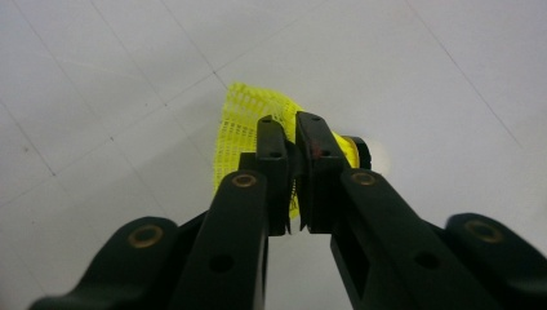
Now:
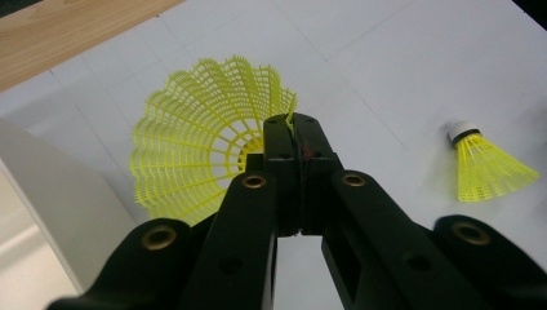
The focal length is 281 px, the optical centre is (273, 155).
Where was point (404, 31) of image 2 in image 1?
out of view
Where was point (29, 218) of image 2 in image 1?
out of view
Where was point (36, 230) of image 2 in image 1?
out of view
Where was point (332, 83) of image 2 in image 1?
[389, 13]
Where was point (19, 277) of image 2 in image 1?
out of view
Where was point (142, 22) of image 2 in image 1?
out of view
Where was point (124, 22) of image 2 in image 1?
out of view
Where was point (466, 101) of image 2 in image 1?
out of view
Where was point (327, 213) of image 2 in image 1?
on the gripper
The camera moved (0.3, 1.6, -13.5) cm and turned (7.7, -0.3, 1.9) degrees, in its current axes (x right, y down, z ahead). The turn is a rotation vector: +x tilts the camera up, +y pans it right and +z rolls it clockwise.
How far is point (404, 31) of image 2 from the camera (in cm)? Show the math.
In image 1: out of view, so can't triangulate
Estimated depth ≈ 34.4 cm
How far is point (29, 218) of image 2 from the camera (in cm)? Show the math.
In image 1: out of view, so can't triangulate
Estimated depth ≈ 23.1 cm
